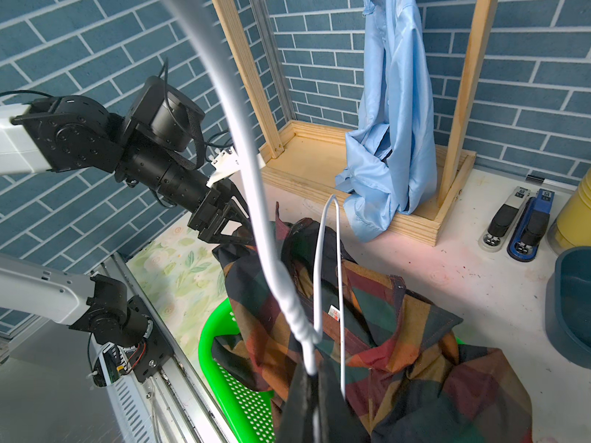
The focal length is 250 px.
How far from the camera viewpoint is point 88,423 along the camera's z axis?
1.501 feet

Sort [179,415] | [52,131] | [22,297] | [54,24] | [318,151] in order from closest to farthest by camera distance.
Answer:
[52,131], [22,297], [179,415], [54,24], [318,151]

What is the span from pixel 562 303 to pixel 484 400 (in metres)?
0.277

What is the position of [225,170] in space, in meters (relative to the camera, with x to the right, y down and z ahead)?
(-0.100, -0.068, 0.371)

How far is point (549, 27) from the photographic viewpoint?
401mm

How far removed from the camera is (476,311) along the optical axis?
0.395 meters

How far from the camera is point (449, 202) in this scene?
1.582 feet

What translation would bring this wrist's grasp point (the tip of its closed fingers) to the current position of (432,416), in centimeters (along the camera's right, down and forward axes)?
(13.2, 12.9, 14.4)

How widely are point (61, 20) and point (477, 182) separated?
0.922 metres

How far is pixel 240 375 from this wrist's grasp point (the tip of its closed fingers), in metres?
0.337

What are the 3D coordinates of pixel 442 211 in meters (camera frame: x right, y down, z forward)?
(0.289, -0.018, 0.474)

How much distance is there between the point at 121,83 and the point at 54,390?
0.630 metres

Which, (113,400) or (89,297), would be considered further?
(113,400)

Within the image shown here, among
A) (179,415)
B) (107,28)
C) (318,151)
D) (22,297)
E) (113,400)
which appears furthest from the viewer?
(318,151)

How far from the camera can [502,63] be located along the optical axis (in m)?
0.467

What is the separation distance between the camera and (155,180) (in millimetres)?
344

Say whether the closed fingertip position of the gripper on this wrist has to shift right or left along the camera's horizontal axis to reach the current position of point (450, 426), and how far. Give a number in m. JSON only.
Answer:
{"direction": "right", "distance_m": 0.145}

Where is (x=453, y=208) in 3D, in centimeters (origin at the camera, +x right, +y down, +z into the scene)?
(34.1, -2.7, 52.0)

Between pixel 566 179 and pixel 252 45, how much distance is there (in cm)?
88.0

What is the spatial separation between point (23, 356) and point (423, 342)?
2.748 ft

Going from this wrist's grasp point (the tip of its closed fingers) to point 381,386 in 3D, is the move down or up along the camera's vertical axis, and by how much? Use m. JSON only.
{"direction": "down", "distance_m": 0.130}

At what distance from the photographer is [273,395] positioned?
1.139ft

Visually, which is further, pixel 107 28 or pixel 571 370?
pixel 107 28

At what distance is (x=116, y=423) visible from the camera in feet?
1.456

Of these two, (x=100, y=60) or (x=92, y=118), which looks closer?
(x=92, y=118)

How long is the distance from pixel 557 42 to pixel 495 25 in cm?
10.1

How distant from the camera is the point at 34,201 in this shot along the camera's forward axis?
0.587m
